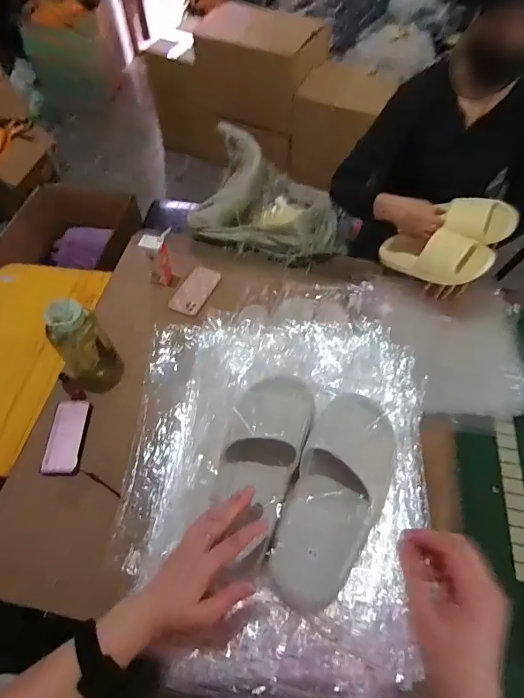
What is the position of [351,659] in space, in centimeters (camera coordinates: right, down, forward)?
(9.9, 34.2, 42.7)

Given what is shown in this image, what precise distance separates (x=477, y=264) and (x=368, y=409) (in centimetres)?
60.0

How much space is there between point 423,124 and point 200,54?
174.6 centimetres

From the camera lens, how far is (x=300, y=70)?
2241 millimetres

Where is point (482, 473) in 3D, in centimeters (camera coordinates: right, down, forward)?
(45.2, 25.7, 82.3)

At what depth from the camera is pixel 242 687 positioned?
423 mm

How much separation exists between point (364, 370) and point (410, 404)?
0.08 m

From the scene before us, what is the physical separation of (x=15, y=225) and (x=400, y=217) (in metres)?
1.48

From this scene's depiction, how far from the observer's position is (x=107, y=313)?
1048 millimetres

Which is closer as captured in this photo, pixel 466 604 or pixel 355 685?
pixel 466 604

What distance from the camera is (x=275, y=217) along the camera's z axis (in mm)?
1368

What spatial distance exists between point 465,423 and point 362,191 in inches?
28.06

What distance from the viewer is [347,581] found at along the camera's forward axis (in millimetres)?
463

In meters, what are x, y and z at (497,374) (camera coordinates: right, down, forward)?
(0.536, 0.059, 0.925)

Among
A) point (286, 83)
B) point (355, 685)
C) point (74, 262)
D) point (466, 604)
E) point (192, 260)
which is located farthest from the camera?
point (286, 83)

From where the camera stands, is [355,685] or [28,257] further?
[28,257]

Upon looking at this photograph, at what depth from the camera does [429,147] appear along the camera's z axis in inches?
44.19

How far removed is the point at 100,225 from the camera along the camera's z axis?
6.311ft

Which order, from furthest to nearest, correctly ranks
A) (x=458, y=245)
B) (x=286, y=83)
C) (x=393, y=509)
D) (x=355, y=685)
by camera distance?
(x=286, y=83), (x=458, y=245), (x=393, y=509), (x=355, y=685)

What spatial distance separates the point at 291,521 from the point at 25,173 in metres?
2.70

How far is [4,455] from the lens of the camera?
871 mm

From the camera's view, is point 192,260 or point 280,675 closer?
point 280,675

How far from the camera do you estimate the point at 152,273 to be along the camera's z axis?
3.626ft
